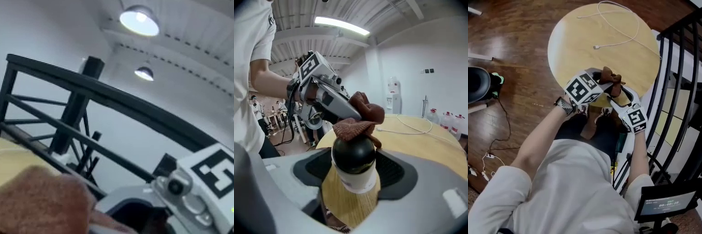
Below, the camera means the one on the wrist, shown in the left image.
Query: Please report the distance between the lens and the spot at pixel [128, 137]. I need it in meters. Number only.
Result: 4.54
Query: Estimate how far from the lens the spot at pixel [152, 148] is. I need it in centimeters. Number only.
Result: 447
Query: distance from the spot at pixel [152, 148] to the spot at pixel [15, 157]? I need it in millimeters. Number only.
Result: 4401
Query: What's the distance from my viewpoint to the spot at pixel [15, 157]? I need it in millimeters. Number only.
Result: 308
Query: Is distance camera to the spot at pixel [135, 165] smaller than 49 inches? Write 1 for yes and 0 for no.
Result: 1
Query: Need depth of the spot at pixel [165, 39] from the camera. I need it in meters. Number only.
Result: 3.92
